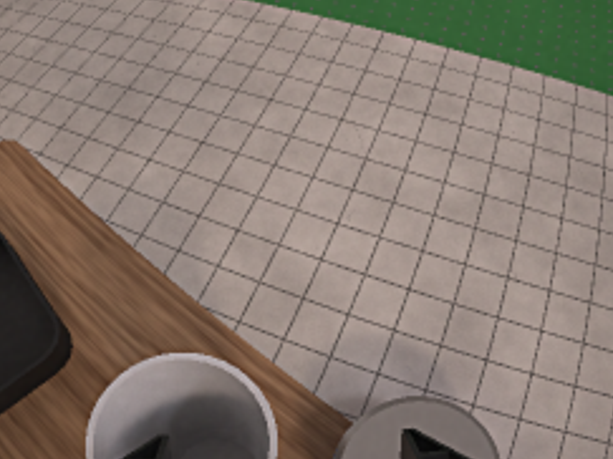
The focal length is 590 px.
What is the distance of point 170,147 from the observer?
421 millimetres

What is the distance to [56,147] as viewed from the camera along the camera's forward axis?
0.422 m

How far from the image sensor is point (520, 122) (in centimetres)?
43.0

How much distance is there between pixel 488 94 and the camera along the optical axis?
446mm

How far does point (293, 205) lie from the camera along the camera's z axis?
0.393 meters

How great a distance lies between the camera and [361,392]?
325 millimetres

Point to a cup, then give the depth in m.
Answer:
(198, 437), 0.299 m

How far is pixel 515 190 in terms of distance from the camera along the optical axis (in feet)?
1.299
